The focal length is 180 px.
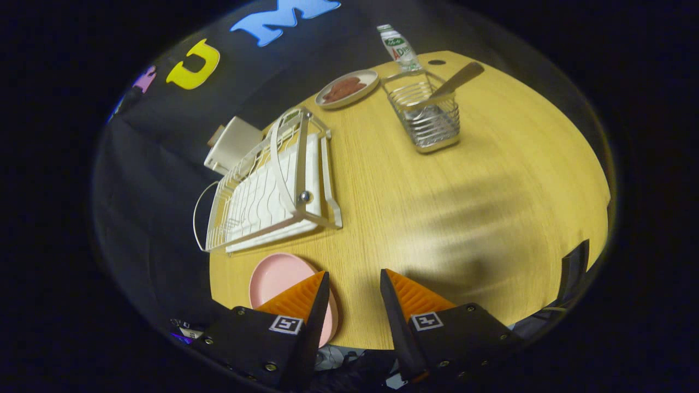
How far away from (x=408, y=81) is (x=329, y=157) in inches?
12.00

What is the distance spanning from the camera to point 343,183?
0.29m

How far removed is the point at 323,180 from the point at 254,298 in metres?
0.30

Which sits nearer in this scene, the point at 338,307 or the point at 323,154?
the point at 338,307

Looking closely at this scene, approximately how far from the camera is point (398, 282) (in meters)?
0.12

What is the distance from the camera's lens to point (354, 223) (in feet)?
0.82

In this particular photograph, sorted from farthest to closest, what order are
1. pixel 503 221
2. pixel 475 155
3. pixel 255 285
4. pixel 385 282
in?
pixel 255 285, pixel 475 155, pixel 503 221, pixel 385 282

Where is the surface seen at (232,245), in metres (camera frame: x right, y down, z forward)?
(-0.312, 0.124, 0.370)

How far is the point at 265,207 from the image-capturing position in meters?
0.37

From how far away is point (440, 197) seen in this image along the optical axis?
0.661 ft

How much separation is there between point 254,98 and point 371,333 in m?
0.87

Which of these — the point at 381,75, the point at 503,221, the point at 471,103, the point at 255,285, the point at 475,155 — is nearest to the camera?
the point at 503,221

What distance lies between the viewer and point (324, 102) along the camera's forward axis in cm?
43.3

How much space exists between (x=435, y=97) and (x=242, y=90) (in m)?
0.73

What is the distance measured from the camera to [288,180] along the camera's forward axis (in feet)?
1.17

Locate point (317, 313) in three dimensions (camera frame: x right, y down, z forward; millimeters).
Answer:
(-22, 73, 84)

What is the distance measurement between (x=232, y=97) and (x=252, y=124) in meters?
0.18

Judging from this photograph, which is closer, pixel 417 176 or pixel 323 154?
pixel 417 176

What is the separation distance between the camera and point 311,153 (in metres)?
0.35

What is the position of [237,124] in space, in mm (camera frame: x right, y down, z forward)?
(-406, -316, 464)

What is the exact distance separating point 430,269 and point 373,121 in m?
0.31

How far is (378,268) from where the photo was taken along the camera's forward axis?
204 millimetres

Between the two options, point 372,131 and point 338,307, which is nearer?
point 338,307
